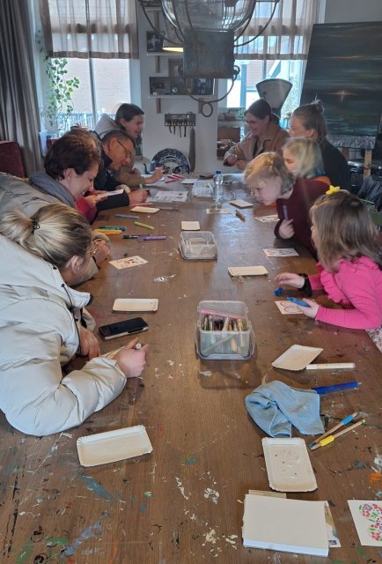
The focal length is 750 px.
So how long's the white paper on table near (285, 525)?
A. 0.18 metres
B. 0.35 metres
A
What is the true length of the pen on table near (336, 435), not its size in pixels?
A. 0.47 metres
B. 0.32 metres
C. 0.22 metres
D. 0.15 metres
D
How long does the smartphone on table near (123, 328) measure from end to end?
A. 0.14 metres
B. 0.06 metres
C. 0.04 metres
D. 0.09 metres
A
